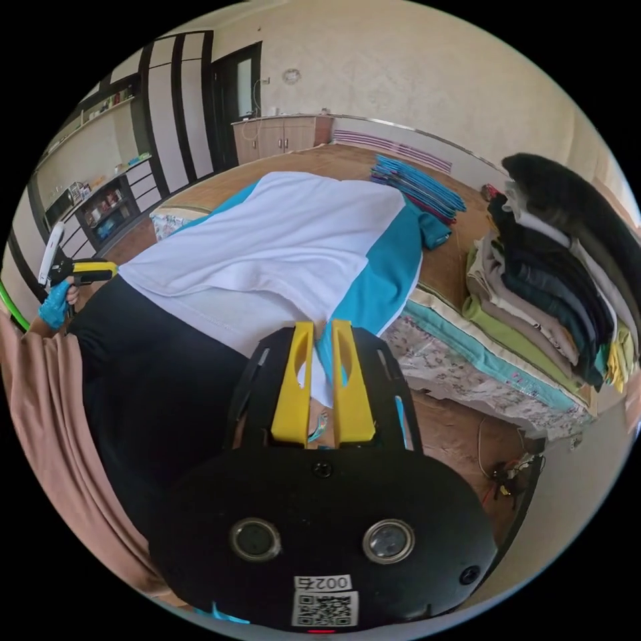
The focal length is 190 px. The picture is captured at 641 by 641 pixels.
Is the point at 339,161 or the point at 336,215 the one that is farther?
the point at 339,161

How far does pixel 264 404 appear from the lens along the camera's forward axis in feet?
0.220

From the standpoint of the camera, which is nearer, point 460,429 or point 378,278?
point 378,278

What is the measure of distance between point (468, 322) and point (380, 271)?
0.758 feet

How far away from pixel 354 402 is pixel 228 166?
13.073ft

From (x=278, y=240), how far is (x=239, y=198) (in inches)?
9.22

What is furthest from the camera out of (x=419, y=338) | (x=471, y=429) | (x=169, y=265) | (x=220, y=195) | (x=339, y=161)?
(x=339, y=161)

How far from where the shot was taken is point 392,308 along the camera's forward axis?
310 mm

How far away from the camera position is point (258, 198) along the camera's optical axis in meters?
0.437

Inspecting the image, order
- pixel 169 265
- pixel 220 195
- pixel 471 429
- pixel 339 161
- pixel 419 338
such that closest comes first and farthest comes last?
pixel 169 265 → pixel 419 338 → pixel 220 195 → pixel 471 429 → pixel 339 161

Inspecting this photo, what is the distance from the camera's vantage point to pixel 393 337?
461 mm

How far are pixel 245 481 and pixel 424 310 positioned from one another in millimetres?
388

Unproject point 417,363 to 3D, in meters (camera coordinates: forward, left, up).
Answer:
(0.476, -0.264, -0.114)

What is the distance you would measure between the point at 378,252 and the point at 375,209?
18.0 cm

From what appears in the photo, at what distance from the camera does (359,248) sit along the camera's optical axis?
367mm

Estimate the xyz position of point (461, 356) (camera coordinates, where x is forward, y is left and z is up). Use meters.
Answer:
(0.369, -0.330, -0.079)

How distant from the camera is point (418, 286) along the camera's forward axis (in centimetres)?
36.2

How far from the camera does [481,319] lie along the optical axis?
311 millimetres

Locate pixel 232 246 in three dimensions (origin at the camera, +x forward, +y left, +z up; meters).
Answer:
(0.337, 0.184, 0.155)

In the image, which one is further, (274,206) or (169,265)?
(274,206)

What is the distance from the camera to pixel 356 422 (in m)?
0.063

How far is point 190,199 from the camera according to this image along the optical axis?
1.824 ft

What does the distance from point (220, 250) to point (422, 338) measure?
481mm
